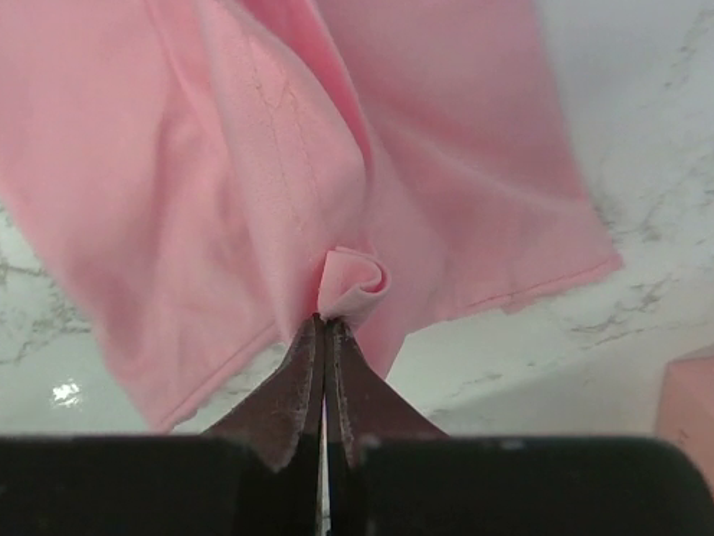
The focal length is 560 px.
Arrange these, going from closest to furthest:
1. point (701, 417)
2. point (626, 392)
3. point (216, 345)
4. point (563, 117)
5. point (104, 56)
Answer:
point (104, 56), point (563, 117), point (216, 345), point (701, 417), point (626, 392)

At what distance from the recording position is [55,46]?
20.5 cm

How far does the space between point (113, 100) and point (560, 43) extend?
178mm

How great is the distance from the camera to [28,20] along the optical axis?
20.0 centimetres

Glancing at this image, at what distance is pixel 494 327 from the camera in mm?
285

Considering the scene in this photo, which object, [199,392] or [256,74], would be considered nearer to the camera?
[256,74]

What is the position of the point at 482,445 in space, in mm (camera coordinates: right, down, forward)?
(8, 11, 35)

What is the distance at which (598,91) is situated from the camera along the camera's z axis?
23.4cm

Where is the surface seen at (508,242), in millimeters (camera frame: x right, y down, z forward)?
(68, -11, 256)

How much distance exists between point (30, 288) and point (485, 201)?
0.209 metres

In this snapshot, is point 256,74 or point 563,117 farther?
point 563,117

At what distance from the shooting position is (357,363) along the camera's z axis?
0.373 feet

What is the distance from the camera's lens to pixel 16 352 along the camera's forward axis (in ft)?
0.871

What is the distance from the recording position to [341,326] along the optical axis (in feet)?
0.472

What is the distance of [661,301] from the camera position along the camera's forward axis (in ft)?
0.941

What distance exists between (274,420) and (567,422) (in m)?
0.276

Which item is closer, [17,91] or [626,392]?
[17,91]

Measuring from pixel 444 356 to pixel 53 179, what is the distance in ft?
0.654

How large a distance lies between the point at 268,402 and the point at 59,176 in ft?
0.603

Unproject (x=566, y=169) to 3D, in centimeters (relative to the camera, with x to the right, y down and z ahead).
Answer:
(9.0, -4.3, 24.6)

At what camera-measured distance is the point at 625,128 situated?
24.2 cm

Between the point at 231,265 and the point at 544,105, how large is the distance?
0.147 m

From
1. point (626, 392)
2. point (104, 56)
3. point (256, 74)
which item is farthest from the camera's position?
point (626, 392)
